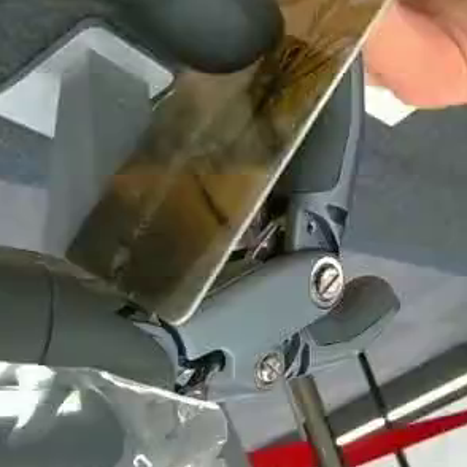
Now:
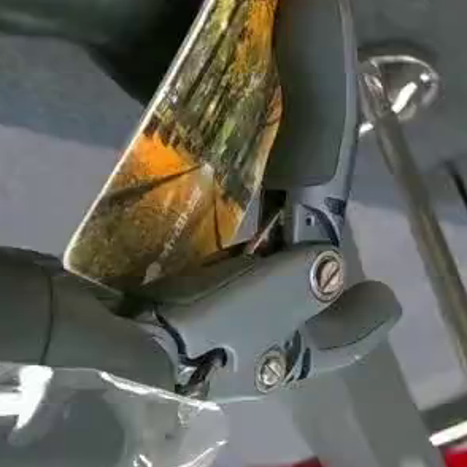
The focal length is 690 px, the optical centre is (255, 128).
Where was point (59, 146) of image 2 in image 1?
out of view
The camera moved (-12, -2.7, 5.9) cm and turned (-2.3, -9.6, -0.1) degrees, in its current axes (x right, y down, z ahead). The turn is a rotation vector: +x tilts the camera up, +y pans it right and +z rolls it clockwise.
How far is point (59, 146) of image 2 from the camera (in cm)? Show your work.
Same point in image 1: out of view, so can't triangulate
Depth ≈ 160.0 cm
